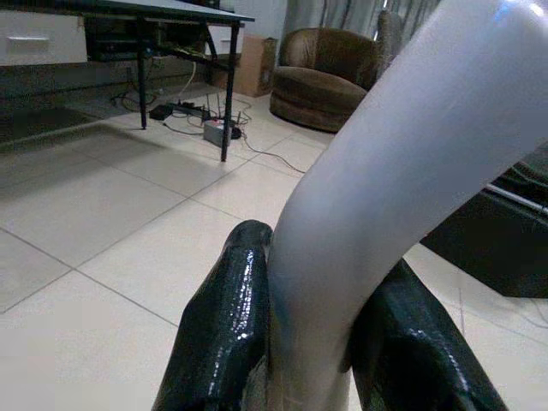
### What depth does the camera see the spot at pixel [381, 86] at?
~6cm

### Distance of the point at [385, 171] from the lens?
~6cm

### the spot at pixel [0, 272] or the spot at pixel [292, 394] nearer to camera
the spot at pixel [292, 394]

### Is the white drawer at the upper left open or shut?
Shut

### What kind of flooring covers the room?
Pale, glossy square tiles

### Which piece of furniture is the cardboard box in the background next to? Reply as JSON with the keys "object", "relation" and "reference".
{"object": "cardboard box", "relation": "next to", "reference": "brown armchair"}

